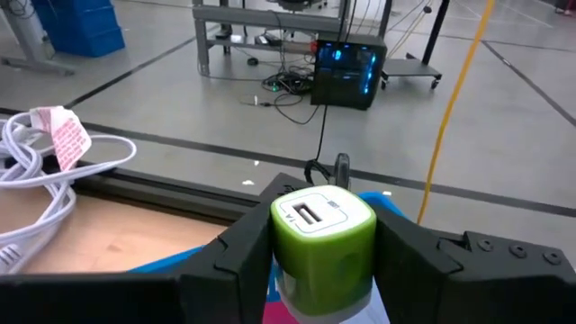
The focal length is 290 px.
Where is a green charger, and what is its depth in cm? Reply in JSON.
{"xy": [322, 219], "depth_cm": 8.4}
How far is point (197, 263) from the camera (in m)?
0.061
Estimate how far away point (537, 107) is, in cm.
239.3
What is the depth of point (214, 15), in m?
2.198
